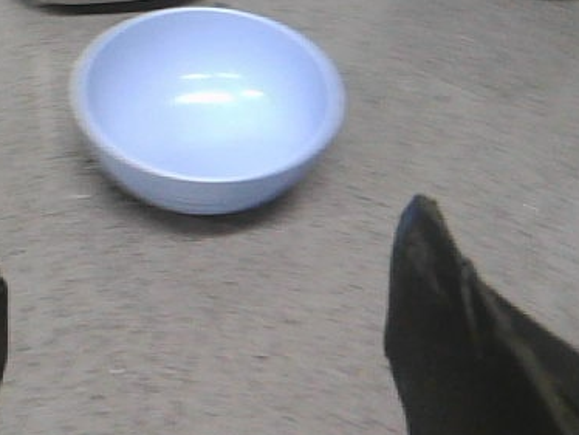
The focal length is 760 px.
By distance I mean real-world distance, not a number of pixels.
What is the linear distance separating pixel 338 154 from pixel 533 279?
4.69 inches

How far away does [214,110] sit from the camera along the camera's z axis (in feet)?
1.405

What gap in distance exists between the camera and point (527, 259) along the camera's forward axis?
1.337 feet

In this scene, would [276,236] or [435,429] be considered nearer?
[435,429]

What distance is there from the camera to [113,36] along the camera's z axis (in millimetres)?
393

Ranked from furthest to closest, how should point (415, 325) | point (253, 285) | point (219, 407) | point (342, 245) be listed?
point (342, 245)
point (253, 285)
point (219, 407)
point (415, 325)

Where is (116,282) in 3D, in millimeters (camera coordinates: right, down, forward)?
(-82, 31, 362)

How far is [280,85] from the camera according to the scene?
42.2 centimetres

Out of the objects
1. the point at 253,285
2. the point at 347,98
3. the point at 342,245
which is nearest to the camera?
the point at 253,285

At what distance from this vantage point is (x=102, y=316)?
0.349 m

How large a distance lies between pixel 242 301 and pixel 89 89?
129 millimetres

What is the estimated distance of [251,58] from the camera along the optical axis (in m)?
0.427

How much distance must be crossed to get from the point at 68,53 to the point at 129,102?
0.085m

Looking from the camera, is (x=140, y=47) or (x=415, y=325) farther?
(x=140, y=47)

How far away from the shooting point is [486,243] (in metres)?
0.411

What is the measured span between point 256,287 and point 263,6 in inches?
9.27

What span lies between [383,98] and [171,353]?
21.9 cm

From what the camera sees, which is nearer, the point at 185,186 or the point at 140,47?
the point at 185,186

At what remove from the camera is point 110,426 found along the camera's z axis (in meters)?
0.318

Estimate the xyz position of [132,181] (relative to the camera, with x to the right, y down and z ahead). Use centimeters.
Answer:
(-7.3, -1.6, 35.1)

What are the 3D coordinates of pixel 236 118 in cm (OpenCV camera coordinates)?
(-3.0, -5.6, 42.7)

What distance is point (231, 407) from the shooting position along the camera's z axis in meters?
0.332

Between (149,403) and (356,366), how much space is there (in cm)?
9.3
